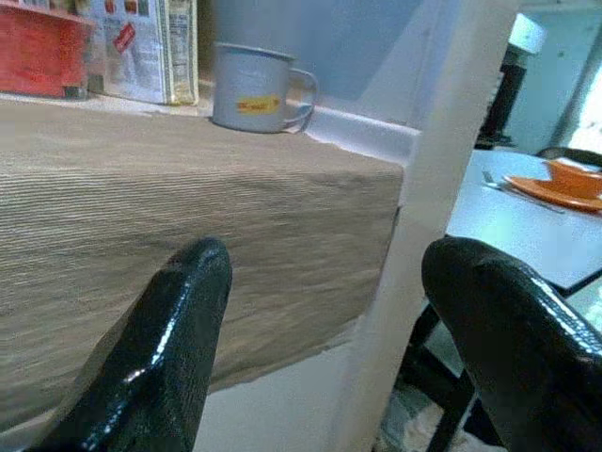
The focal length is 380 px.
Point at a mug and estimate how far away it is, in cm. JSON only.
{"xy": [251, 74], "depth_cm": 37.8}
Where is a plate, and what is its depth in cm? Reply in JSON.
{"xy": [540, 188], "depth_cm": 84.3}
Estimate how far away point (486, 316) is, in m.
0.075
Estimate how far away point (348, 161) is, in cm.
32.9
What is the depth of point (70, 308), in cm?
19.9
